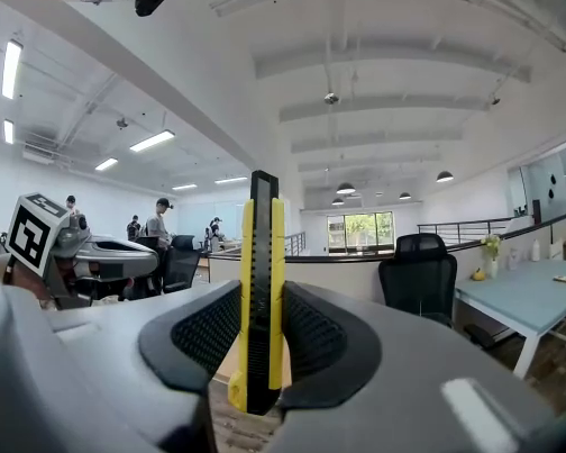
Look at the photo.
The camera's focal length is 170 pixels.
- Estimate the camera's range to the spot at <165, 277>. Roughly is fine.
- Estimated at 168 centimetres.
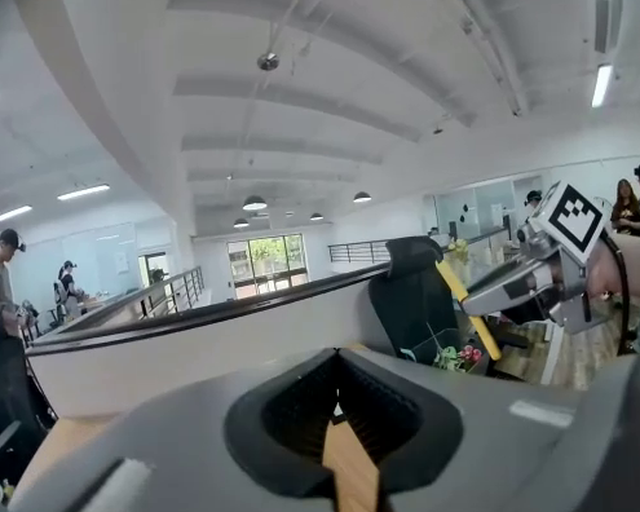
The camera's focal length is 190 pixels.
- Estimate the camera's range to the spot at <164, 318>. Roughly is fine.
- Estimated at 56 centimetres.
